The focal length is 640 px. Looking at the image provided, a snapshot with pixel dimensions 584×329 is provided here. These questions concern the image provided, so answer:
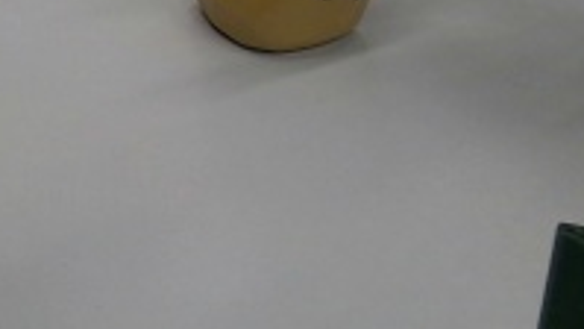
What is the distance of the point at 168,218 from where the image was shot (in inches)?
8.06

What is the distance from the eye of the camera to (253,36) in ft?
0.964

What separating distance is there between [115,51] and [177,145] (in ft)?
0.225

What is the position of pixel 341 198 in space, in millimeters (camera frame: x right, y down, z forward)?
(17, 12, 234)

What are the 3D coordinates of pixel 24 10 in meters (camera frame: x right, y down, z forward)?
(-0.125, -0.073, 0.288)

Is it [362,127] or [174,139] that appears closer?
[174,139]

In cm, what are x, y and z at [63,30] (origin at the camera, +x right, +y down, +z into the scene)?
(-10.4, -6.1, 28.1)

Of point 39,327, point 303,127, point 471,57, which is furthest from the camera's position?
point 471,57

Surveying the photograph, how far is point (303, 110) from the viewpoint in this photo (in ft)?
0.893

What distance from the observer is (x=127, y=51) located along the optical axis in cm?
27.8

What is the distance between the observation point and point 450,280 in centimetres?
21.4

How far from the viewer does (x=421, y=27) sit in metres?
0.356

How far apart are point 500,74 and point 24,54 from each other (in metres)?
0.223

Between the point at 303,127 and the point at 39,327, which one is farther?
the point at 303,127

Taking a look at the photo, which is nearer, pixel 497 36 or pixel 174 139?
pixel 174 139

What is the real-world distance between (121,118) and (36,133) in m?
0.033

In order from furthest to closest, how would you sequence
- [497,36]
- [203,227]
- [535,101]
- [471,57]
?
[497,36], [471,57], [535,101], [203,227]

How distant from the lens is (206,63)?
285 millimetres

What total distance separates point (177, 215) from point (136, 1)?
0.152 metres

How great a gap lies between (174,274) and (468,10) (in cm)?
26.5

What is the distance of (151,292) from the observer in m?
0.180

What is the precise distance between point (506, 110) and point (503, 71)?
0.037 meters

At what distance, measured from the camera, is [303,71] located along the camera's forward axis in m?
0.296
